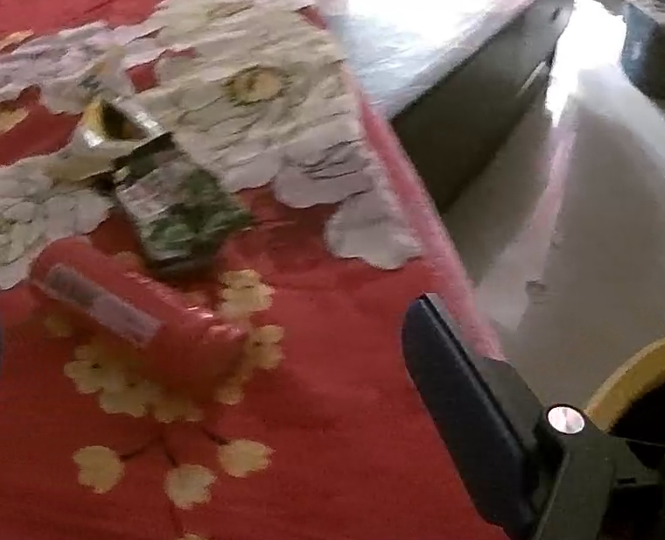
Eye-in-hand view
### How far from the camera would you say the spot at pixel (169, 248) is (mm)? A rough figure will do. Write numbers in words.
Two hundred twenty-four millimetres

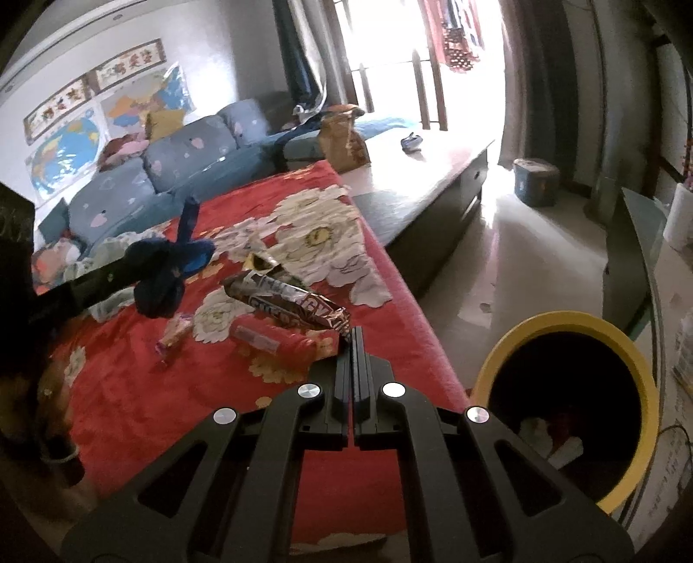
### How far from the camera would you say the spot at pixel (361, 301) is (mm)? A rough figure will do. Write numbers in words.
Two hundred seventy-three millimetres

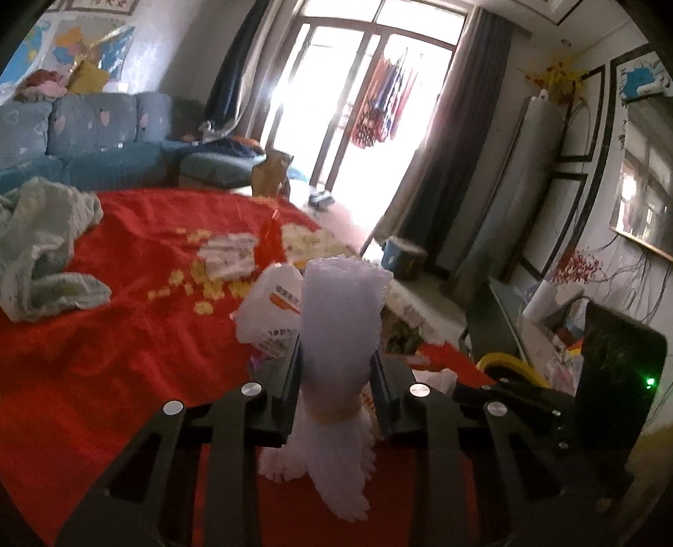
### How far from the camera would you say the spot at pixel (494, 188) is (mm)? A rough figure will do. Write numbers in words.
One thousand six hundred twenty-eight millimetres

